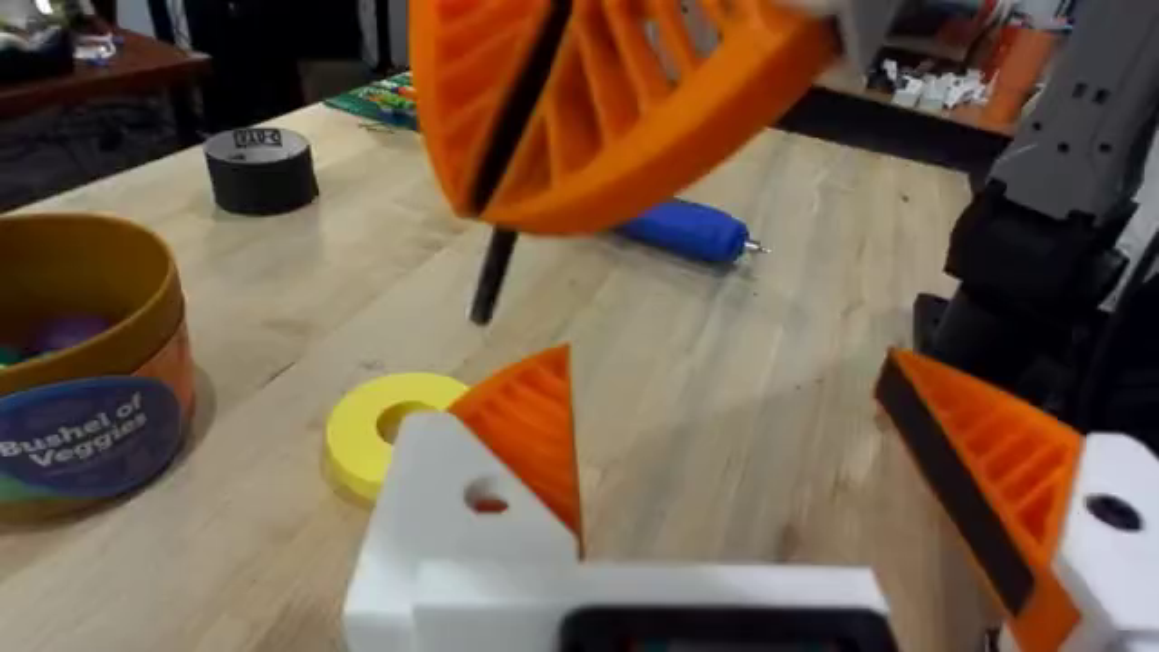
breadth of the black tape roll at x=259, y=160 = 8 cm
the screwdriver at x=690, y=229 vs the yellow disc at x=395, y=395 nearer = The yellow disc
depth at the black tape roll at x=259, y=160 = 56 cm
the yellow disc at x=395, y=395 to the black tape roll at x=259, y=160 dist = 30 cm
